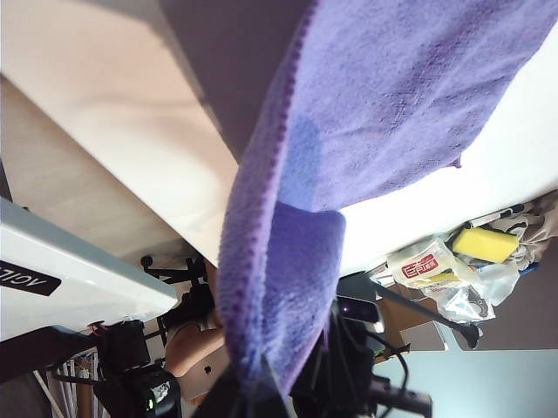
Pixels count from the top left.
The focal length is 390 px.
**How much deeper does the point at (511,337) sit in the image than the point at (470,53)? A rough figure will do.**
100 cm

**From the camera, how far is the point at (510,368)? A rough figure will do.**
407 cm

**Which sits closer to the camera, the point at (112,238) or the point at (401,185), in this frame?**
the point at (401,185)

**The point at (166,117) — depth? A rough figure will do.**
18 cm

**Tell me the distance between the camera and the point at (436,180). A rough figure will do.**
44 cm

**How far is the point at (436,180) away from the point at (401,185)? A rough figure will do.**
10 cm

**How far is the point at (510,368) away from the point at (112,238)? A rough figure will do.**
410 cm

